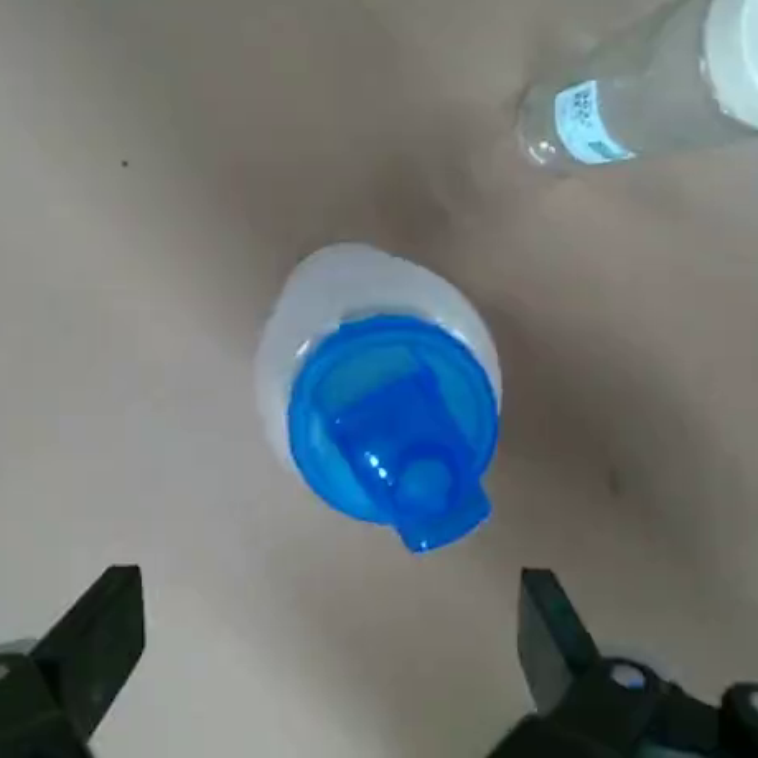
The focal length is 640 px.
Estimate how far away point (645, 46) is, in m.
0.243
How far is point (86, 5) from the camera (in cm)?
36.6
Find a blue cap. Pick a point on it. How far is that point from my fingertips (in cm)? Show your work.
Where the fingertips would meet: pixel (334, 579), depth ≈ 15.6 cm
Blue cap: pixel (393, 404), depth ≈ 17.6 cm
Ahead = object depth - fingertip depth = 17.6 - 15.6 = 2.0 cm
Right of the fingertips ≈ 1.5 cm
Down from the fingertips ≈ -4.2 cm
Straight-line distance = √(ahead² + right² + down²) = √(2.0² + 1.5² + (-4.2)²) = 4.9 cm
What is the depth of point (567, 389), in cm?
44.6
